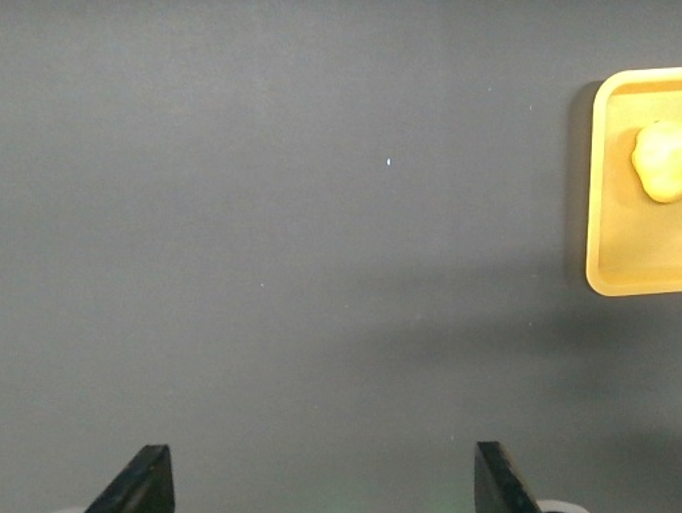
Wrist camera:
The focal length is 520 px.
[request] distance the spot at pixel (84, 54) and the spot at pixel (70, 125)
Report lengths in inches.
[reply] ~3.2 inches
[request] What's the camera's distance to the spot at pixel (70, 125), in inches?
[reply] ~24.7 inches
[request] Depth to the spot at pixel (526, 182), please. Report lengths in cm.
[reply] ~63.5 centimetres
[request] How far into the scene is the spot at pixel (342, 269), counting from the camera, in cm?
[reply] ~66.1 centimetres
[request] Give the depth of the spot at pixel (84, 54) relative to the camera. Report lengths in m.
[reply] ~0.612 metres
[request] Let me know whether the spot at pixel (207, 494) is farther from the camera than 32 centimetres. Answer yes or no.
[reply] Yes
